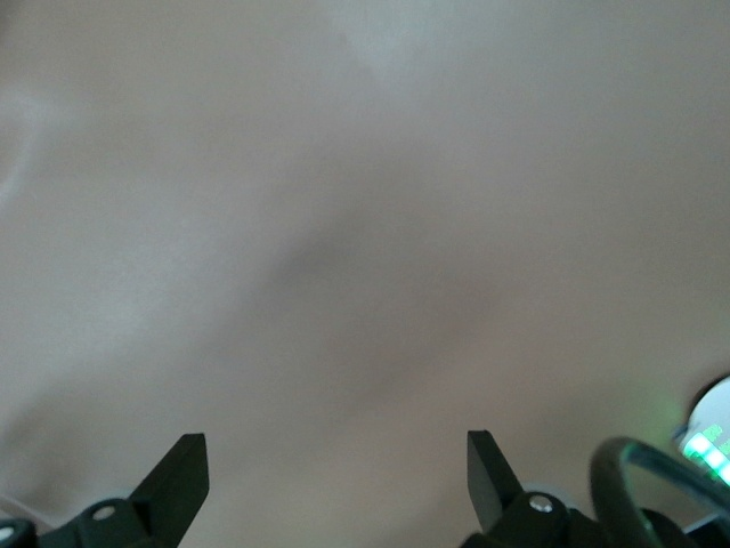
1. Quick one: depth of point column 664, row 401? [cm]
60.0 cm
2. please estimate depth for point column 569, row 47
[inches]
18.0 in
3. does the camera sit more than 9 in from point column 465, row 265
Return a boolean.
True
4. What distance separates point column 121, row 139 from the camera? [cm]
50.3 cm
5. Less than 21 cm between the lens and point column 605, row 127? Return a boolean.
False
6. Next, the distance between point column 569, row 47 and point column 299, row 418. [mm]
560 mm
